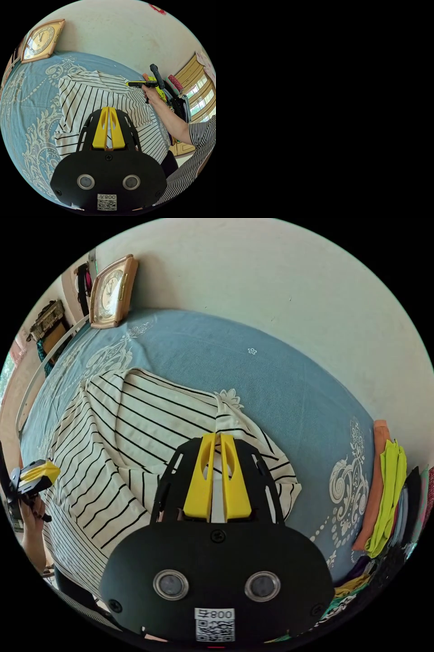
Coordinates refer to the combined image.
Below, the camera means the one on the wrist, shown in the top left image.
Question: how far away is pixel column 92, row 64 from the camera in this shot
In inches, please. Just the number.
Answer: 18.3

Question: Estimate the distance between the camera and pixel column 120, row 75. In inches, please. Just the number.
Answer: 22.7

Question: Estimate how far from the lens pixel column 100, row 68 is. In inches, please. Just the number.
Answer: 19.2

Question: What distance separates pixel column 108, row 67 from the camera (inches)? Just the number.
Answer: 21.9

Question: Tell me the distance from the viewpoint to pixel column 97, row 92. In inches, please. Just the number.
Answer: 13.2

Question: Compute the depth of pixel column 143, row 117 in camera coordinates. In inches, please. Just the number.
Answer: 16.3

